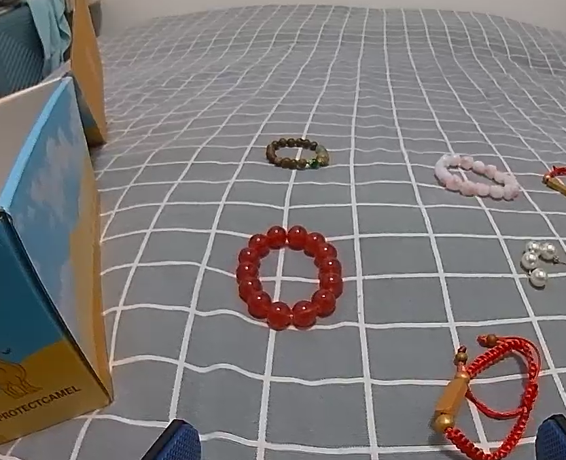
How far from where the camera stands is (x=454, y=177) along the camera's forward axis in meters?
0.315

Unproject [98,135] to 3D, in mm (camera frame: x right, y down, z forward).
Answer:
(-231, -124, 477)

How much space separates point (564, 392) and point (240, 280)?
0.622ft

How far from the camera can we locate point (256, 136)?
0.434 m

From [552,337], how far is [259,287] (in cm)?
17.0

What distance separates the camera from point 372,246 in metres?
0.263

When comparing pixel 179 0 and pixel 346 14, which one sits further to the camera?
pixel 179 0

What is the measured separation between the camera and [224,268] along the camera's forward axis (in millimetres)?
258

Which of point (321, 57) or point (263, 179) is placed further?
point (321, 57)

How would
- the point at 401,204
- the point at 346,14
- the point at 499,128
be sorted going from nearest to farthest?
the point at 401,204 < the point at 499,128 < the point at 346,14

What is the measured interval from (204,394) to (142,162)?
11.05 inches

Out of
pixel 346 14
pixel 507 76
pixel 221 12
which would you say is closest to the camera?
pixel 507 76

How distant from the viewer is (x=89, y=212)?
0.954 ft

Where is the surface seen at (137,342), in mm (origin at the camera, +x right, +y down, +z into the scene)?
(-82, 57, 216)

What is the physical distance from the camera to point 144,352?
0.209m

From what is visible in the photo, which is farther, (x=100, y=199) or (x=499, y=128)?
(x=499, y=128)

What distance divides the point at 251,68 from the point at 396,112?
34.5 centimetres

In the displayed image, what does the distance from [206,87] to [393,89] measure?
0.297m

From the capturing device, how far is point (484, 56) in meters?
0.800

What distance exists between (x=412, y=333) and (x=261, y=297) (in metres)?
0.085

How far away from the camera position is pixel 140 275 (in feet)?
0.849

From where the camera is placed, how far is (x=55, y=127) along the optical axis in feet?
0.745

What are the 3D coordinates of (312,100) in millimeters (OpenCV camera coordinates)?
(34, -174, 543)
